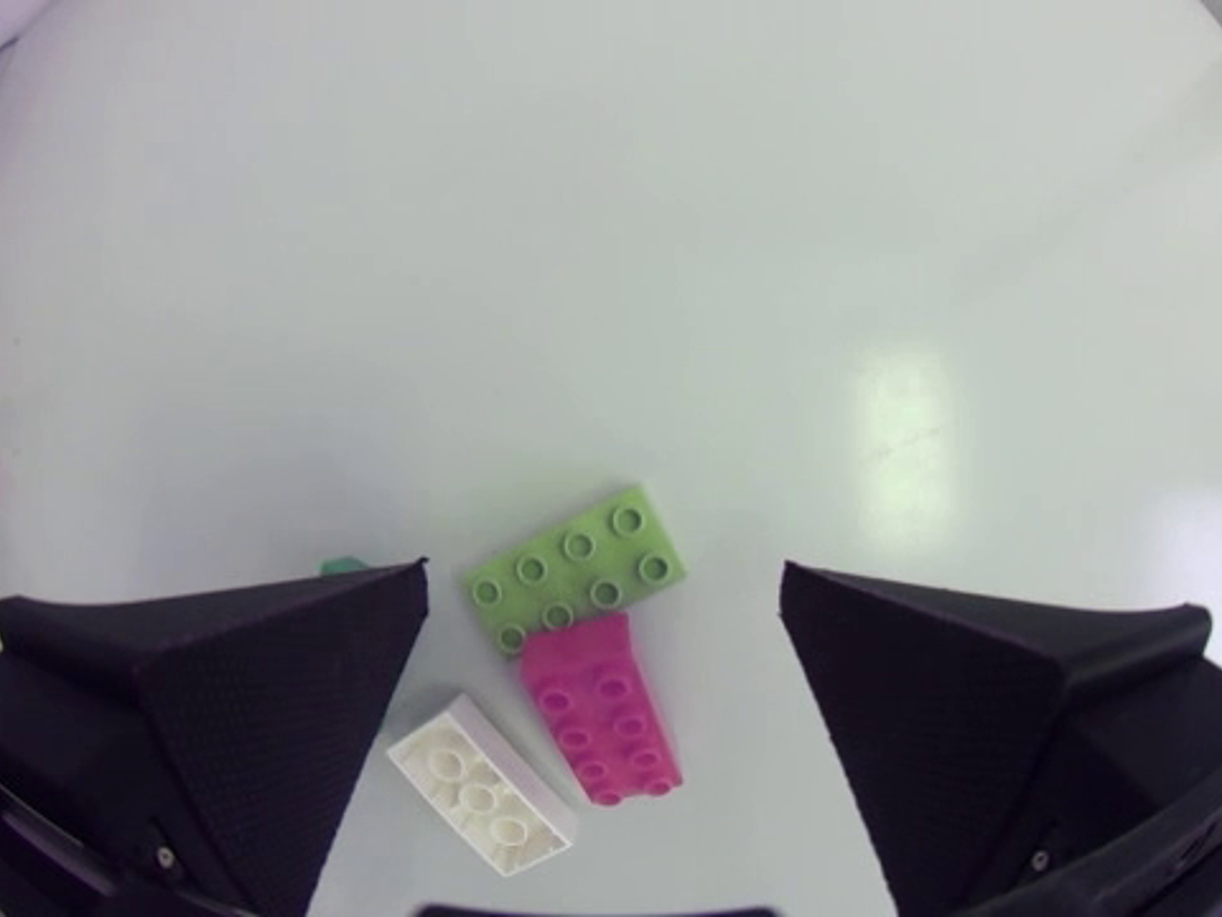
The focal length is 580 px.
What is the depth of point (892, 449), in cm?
18.0
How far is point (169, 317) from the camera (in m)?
0.21
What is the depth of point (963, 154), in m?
0.19
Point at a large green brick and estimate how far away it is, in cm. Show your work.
Location: (602, 559)
Opposite edges: (550, 531), (592, 615)
Span in the image = √((592 − 550)² + (615 − 531)²) = 94 px
Actual span ≈ 2.9 cm
Depth = focal length × actual span / span in the image = 580 × 2.9 / 94 = 17.9 cm
